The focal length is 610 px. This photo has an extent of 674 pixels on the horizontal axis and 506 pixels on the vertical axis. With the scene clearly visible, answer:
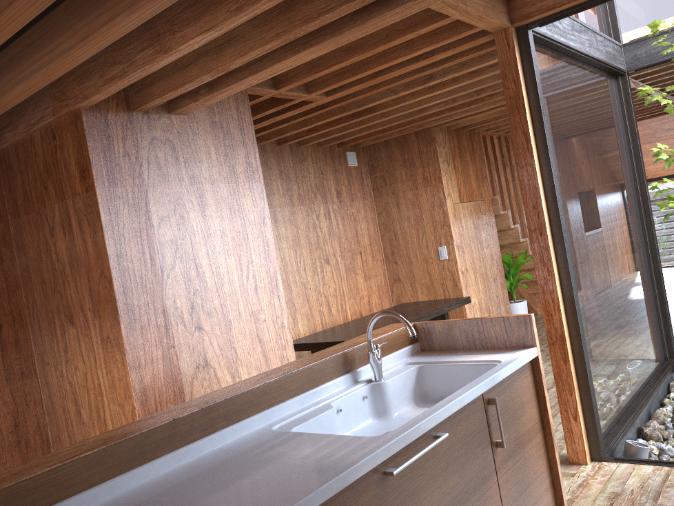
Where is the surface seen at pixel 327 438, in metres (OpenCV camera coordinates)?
(-0.03, 0.53, 1.75)

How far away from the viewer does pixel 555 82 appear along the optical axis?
3565mm

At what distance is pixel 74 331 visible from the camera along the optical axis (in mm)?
2838

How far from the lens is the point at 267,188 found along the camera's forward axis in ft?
16.9

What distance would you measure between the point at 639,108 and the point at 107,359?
21.4 feet

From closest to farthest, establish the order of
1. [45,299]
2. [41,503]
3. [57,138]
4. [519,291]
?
[41,503] → [57,138] → [45,299] → [519,291]

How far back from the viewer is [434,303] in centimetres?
524

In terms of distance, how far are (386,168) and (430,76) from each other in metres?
2.18

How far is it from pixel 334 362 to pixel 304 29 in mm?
1216

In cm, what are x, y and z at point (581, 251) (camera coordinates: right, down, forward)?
(142, -1, 353)

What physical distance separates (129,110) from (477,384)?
6.27 feet

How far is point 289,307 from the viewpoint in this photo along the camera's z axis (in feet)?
16.9

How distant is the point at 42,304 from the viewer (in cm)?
300

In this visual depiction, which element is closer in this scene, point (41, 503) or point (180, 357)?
point (41, 503)

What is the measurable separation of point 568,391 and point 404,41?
2.05m

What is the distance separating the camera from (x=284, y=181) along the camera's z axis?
17.4 ft

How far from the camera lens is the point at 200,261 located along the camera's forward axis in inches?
116

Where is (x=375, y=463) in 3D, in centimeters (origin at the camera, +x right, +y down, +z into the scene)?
(10, 54, 155)

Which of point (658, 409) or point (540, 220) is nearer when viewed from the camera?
point (540, 220)

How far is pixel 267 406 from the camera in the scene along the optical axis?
2.04 m

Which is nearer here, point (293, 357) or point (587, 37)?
point (293, 357)

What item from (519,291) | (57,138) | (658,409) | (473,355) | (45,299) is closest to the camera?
(473,355)

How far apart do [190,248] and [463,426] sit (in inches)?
61.7
